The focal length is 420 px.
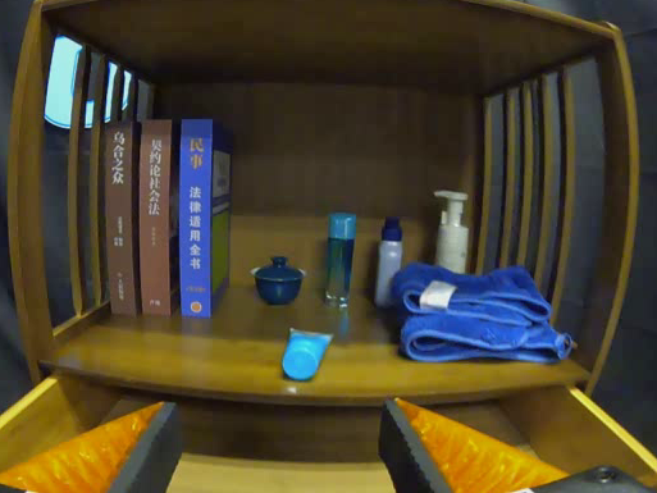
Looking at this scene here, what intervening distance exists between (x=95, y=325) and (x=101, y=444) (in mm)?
400

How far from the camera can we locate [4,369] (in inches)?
41.87

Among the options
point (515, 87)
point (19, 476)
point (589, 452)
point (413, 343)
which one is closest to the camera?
point (19, 476)

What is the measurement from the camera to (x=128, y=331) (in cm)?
43.3

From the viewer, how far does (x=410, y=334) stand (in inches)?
15.82

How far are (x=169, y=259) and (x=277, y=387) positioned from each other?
247mm

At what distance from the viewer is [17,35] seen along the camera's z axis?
89.4 centimetres

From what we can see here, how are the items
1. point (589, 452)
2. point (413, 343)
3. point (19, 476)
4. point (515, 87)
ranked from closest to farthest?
point (19, 476) → point (589, 452) → point (413, 343) → point (515, 87)

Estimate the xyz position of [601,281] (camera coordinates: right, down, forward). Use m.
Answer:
(0.286, 0.041, 0.370)

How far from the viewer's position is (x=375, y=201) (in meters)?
0.679

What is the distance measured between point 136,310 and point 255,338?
0.559 feet

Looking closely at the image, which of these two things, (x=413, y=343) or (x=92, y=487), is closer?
(x=92, y=487)

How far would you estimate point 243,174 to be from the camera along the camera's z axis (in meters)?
0.660

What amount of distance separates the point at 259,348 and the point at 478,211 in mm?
447

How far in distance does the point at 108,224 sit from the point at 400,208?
1.466ft

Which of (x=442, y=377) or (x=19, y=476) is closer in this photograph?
(x=19, y=476)

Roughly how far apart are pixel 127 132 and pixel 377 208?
0.404 meters

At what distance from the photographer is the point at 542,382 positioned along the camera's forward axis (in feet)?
1.136

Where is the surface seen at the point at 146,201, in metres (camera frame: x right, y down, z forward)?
(-0.222, -0.064, 0.479)

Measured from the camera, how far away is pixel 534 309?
1.371 feet

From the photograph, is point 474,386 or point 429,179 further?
point 429,179

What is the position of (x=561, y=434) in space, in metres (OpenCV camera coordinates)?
(0.239, 0.213, 0.333)

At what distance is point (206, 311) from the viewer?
0.507 metres
